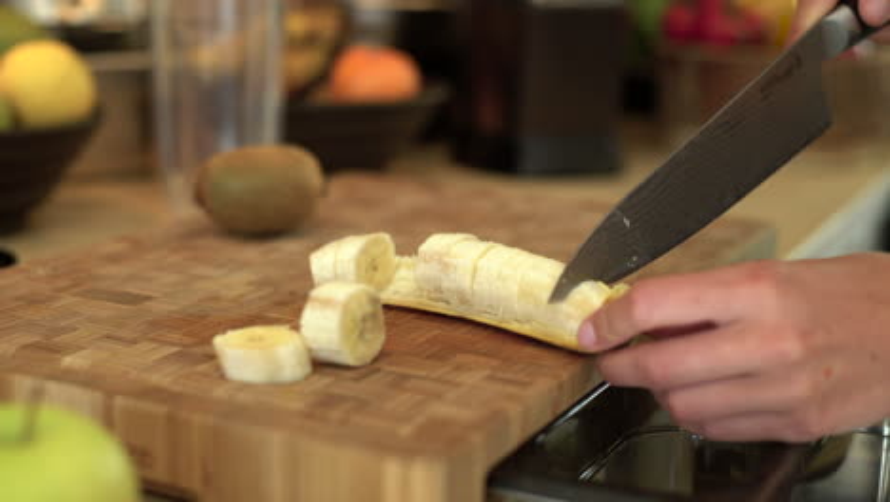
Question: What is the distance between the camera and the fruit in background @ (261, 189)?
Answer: It's about 1.071 m away.

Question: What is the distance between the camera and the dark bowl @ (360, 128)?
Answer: It's about 1.350 m away.

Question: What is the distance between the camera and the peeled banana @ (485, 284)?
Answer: It's about 0.918 m away.

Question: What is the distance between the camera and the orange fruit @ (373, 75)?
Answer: It's about 1.355 m away.

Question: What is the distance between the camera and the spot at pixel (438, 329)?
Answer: It's about 0.922 m away.

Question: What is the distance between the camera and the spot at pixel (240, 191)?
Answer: It's about 1.068 m away.

